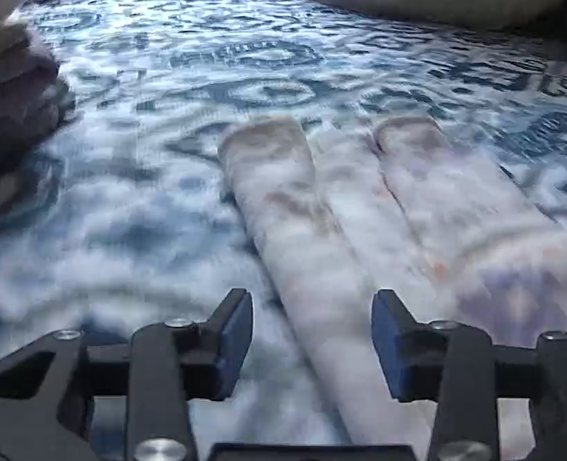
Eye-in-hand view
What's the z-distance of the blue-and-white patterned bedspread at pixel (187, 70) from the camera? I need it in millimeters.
597 mm
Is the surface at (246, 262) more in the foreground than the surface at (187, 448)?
Nope
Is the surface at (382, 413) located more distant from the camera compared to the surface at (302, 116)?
Nope
